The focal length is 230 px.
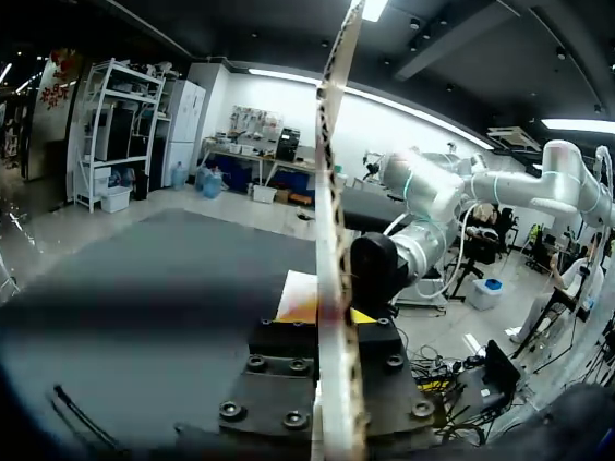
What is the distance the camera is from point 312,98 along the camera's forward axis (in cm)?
438.0

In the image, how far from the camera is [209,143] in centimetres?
413.1

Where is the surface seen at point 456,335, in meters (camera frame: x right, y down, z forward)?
(1.181, 0.882, 1.446)

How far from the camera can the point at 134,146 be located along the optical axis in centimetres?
251.7

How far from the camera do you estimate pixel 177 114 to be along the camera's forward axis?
120.25 inches

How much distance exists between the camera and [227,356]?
10.13 inches

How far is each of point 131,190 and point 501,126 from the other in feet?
22.013

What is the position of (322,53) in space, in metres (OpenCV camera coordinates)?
(0.225, -3.579, 3.672)

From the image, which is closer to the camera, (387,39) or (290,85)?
(387,39)

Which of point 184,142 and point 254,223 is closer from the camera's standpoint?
point 254,223

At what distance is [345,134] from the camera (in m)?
4.551

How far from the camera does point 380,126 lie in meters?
4.494

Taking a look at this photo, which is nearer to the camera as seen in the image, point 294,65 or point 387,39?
point 387,39

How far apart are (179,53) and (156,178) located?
9.127 ft

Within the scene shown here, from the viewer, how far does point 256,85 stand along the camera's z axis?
14.165 feet

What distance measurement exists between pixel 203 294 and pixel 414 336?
1.578 m

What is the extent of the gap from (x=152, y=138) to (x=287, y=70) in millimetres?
2962
